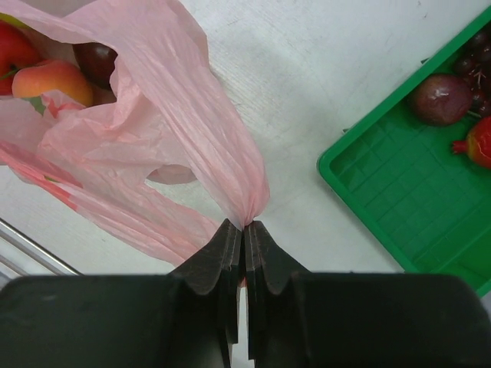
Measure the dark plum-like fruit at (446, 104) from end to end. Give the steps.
Actual size: about 5.8 cm
Edges: (423, 82), (460, 118)
Size in the image = sqrt((460 - 423)^2 + (118 - 82)^2) = 52 px
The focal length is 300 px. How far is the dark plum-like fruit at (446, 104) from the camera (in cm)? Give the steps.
Depth = focal length * actual size / size in the image = 300 * 5.8 / 52 = 33.5 cm
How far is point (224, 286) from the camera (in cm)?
7.2
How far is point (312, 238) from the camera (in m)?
0.396
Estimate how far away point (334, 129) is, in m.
0.380
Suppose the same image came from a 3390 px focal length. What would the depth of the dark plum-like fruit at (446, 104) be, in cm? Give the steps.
Depth = focal length * actual size / size in the image = 3390 * 5.8 / 52 = 378.1 cm
